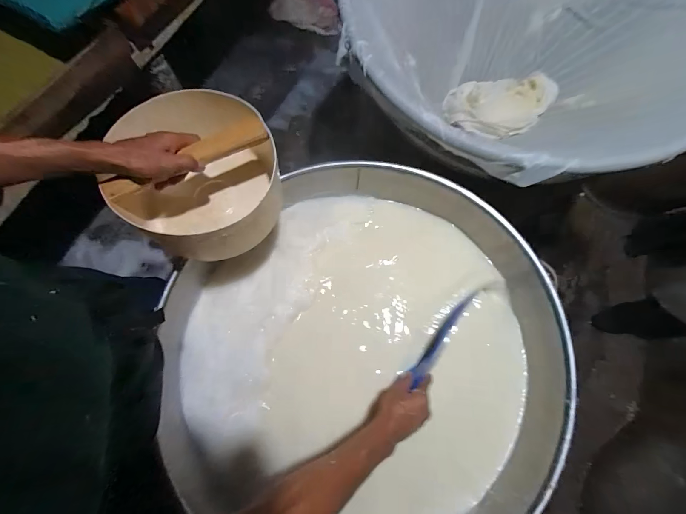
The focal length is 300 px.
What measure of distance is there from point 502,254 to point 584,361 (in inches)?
44.66

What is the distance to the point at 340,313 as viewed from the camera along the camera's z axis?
0.734 m

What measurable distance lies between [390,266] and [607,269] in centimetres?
125.8

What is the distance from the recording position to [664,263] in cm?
124.1

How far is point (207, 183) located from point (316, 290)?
339 millimetres

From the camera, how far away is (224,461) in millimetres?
578

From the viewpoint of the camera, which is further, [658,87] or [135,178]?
[658,87]

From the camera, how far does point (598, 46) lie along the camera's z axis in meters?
0.865

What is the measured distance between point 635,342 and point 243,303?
5.301 ft

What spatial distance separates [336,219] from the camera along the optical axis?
0.788 metres

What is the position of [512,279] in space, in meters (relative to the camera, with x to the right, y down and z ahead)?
(0.396, 0.053, 0.709)

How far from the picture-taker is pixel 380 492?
634mm

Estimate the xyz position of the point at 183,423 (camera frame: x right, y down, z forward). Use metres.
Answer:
(-0.316, 0.329, 0.601)

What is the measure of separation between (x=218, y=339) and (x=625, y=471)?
4.920ft

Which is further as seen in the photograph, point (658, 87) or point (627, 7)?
point (627, 7)

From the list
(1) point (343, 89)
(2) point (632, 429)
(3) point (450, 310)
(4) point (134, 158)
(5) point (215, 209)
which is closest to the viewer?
(4) point (134, 158)

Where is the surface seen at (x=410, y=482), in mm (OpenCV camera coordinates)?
(142, 476, 639)

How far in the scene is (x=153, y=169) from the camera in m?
0.459

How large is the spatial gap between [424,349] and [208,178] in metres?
0.597

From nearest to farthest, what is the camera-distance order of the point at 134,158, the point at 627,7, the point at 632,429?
the point at 134,158 < the point at 627,7 < the point at 632,429

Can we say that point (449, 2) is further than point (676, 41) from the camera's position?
Yes

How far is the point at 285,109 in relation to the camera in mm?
1783

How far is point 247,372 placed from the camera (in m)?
0.666
